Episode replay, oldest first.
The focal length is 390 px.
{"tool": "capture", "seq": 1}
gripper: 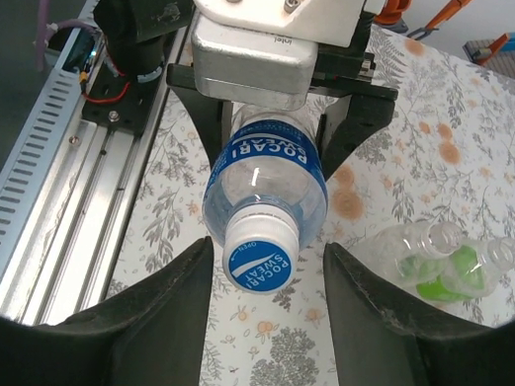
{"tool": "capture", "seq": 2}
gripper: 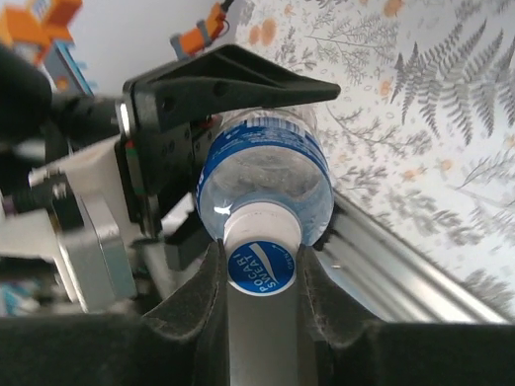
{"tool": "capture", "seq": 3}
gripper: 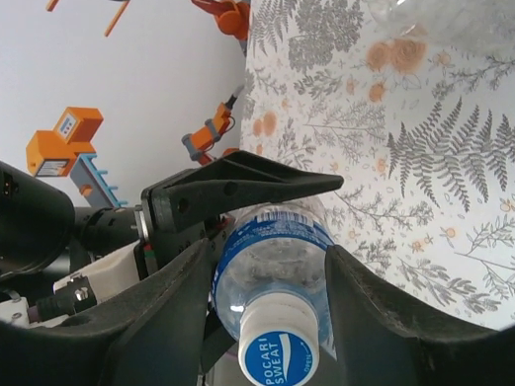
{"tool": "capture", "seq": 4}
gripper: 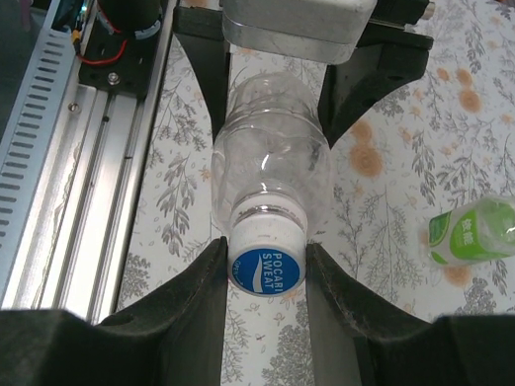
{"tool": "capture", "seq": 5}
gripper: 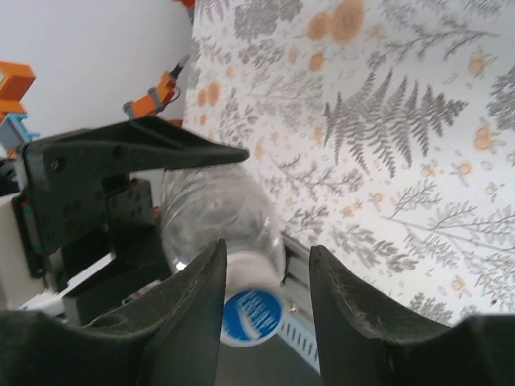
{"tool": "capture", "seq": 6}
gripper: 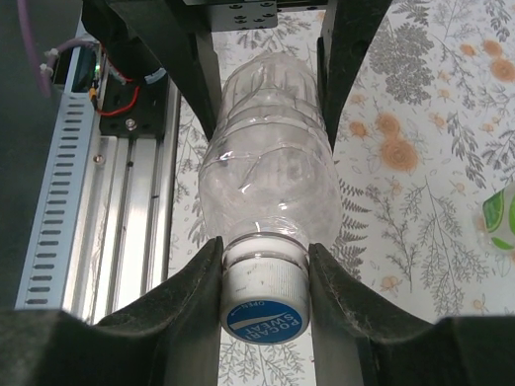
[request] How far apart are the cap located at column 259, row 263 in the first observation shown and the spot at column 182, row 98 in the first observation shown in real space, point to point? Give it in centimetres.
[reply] 10.1 cm
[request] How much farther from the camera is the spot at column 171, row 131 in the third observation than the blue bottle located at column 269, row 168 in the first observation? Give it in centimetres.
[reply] 56.0 cm
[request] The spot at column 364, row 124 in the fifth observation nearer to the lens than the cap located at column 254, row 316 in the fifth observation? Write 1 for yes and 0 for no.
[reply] 0
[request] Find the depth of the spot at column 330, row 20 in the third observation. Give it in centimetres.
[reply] 49.2 cm
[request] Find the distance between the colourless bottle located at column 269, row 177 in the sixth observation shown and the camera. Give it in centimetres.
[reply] 16.1 cm
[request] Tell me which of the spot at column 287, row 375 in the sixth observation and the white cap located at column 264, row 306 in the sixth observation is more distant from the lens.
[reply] the spot at column 287, row 375 in the sixth observation
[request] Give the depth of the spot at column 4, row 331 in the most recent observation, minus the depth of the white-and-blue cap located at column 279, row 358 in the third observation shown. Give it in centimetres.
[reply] -10.3 cm
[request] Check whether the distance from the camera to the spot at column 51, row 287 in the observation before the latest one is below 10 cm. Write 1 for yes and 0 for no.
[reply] 0
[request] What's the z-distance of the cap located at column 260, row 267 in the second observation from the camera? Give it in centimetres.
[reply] 14.1 cm
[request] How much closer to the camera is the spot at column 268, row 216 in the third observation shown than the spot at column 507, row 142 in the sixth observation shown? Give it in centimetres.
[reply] 26.4 cm
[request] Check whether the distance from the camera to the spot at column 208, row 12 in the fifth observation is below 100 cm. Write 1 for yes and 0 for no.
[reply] 1
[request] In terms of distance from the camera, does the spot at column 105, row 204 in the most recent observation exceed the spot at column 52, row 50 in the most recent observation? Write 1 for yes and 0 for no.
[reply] 0
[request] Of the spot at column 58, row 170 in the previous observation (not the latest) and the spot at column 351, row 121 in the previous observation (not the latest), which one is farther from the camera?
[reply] the spot at column 351, row 121 in the previous observation (not the latest)
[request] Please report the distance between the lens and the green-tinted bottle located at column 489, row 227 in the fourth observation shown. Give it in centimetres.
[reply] 36.1 cm
